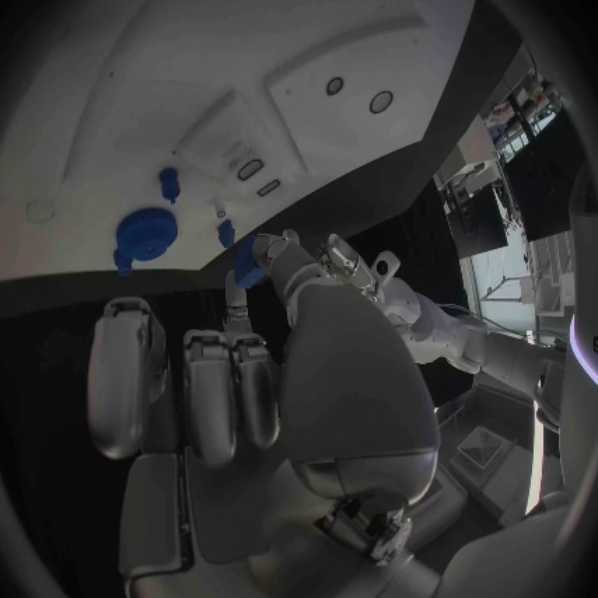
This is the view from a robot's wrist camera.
Is a small blue peg visible?
=> Yes.
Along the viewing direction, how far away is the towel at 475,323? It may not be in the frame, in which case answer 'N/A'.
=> N/A
